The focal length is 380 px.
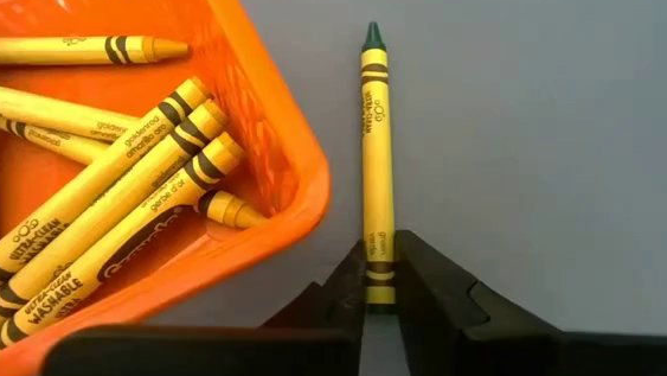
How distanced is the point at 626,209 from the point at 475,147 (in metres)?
0.044

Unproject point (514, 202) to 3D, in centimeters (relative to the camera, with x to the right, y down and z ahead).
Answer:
(5.1, 0.4, 10.8)

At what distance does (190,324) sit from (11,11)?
126mm

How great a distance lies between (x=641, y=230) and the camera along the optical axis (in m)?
0.104

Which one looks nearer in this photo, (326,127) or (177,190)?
(177,190)

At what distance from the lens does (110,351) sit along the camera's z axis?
0.036 meters

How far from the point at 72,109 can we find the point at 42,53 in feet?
0.092

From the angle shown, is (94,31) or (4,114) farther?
(94,31)

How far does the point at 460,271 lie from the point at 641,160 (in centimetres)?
7.5

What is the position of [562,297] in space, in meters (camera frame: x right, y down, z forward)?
(0.060, 0.029, 0.101)

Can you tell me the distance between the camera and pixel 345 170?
0.369 feet

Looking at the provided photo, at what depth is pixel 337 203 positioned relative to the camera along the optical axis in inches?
4.33

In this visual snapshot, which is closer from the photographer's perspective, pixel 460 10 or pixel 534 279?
pixel 534 279

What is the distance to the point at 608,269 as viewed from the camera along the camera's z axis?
102mm

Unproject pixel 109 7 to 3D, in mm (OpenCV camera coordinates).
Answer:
(-77, -62, 130)

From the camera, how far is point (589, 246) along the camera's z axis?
104mm

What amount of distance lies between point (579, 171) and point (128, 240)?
0.407ft

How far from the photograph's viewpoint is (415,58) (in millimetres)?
122

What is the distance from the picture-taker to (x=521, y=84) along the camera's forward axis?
0.386 ft

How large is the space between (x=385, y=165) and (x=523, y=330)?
0.059 metres

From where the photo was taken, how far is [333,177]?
112mm
